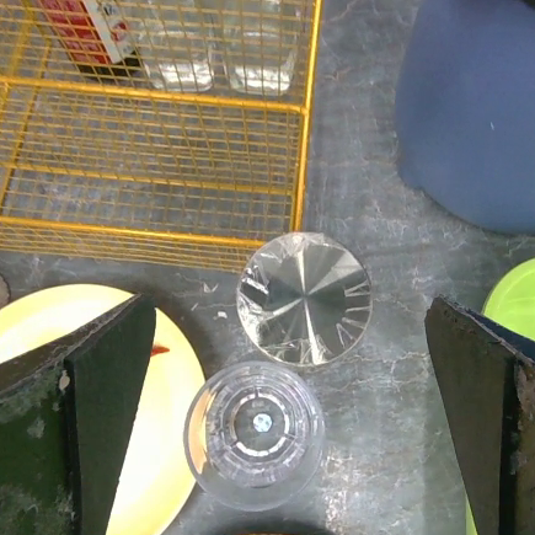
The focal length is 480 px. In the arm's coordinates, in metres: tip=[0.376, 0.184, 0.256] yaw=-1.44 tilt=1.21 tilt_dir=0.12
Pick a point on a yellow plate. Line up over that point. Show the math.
Yellow plate: pixel (156, 481)
Spot straight below the gripper: (285, 345)
Offset right in the image ≈ -0.091 m
Offset up in the image ≈ -0.079 m
Image right, in the arm's axes = (cos(yaw), sin(yaw)) = (cos(-1.44), sin(-1.44)) = (0.130, -0.991)
Image up, in the arm's axes = (-sin(yaw), cos(yaw)) = (0.991, 0.130)
Move = offset right × image right + offset up × image up = -0.091 × (0.130, -0.991) + (-0.079) × (0.991, 0.130) = (-0.090, 0.080) m
New position = tip + move = (0.376, 0.184) + (-0.090, 0.080) = (0.286, 0.264) m
Length of the move = √((-0.090)² + 0.080²) = 0.120 m
Lined up to begin with (within 0.02 m)? 0.120 ≥ 0.02, so no
